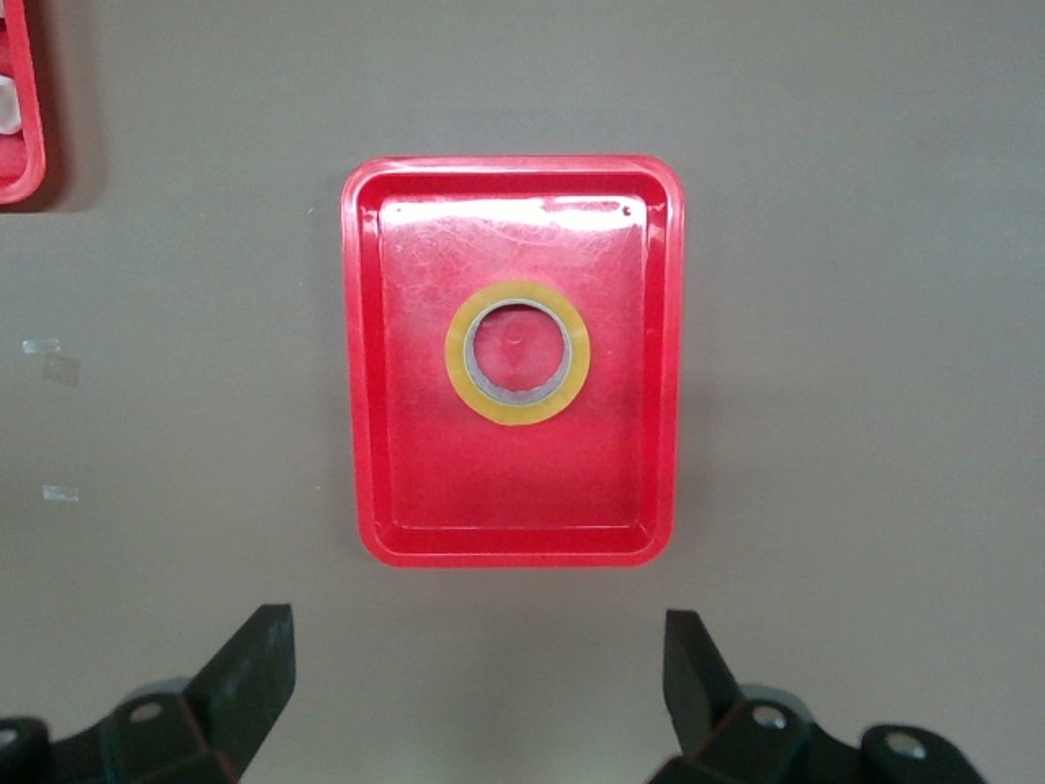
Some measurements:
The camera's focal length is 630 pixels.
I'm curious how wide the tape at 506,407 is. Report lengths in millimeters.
roughly 109 millimeters

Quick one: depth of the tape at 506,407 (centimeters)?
Around 48.8 centimeters.

